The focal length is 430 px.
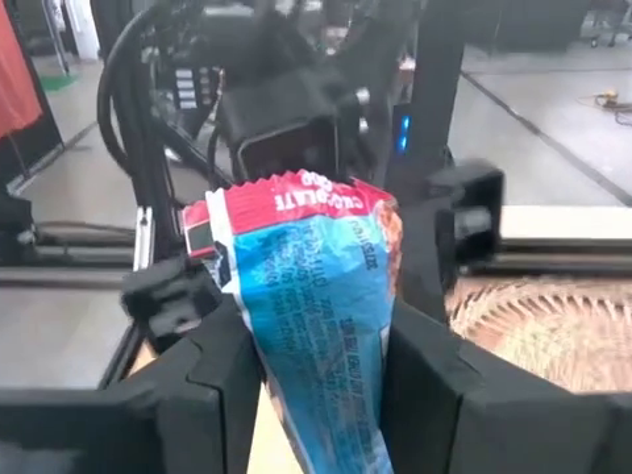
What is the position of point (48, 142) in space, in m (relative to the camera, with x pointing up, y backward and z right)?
(0.712, -2.991, -2.019)

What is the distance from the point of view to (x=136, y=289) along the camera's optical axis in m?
0.180

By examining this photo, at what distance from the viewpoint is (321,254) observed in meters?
0.073

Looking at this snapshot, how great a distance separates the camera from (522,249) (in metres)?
0.644

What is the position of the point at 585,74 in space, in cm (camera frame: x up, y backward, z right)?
(167.8, -461.2, 276.0)

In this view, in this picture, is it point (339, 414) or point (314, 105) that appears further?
point (314, 105)

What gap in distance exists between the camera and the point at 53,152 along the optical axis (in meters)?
3.040

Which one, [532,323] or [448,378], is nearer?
[448,378]

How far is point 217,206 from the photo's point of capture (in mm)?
80

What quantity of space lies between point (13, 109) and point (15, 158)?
12.33 inches

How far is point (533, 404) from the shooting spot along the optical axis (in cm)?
4.8

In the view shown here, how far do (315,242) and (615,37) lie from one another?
6.245 meters

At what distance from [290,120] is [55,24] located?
5.150 metres

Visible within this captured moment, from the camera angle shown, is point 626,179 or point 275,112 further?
point 626,179

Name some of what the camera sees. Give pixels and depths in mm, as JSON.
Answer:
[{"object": "granola bar", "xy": [307, 285], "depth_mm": 74}]

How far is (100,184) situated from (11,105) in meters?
0.736

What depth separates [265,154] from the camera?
163 millimetres

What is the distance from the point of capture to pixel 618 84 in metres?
4.302
